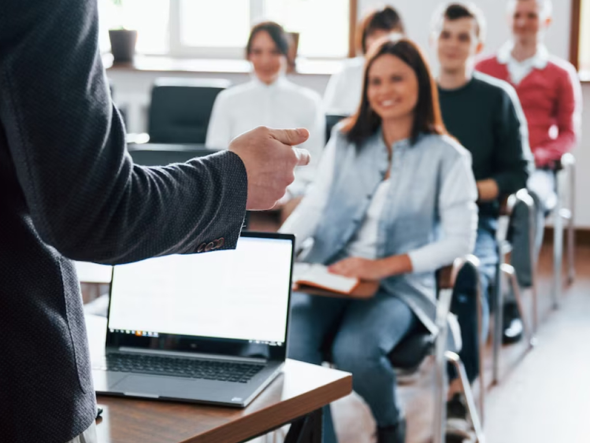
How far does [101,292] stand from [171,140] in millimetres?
1724

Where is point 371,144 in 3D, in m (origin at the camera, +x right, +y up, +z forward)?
(0.24, 0.24, 3.06)

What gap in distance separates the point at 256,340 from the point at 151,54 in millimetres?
5853

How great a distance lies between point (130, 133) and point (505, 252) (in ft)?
8.99

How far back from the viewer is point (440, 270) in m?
2.87

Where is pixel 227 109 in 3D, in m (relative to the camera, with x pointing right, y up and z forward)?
(-0.33, 0.56, 4.78)

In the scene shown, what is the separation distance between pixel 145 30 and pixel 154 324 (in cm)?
579

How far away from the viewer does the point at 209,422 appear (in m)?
1.41

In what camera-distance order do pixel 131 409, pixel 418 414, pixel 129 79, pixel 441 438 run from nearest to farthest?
pixel 131 409
pixel 441 438
pixel 418 414
pixel 129 79

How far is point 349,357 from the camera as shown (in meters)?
2.69

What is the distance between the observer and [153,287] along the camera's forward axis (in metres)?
1.79

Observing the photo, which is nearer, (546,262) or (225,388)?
(225,388)

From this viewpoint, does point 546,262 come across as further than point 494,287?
Yes

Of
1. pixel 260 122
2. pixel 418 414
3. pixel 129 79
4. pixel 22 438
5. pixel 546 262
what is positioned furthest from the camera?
pixel 129 79

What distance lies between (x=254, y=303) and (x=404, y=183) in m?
1.28

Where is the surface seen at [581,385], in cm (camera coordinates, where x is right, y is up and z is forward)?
(110, -63, 373)

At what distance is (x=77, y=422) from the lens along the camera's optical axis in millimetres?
967

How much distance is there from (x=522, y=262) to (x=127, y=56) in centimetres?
353

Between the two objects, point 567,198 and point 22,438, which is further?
point 567,198

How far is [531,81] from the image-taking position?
16.4ft

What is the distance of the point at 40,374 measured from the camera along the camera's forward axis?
0.93 metres

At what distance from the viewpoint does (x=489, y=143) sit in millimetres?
3852

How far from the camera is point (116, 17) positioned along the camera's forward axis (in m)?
7.02
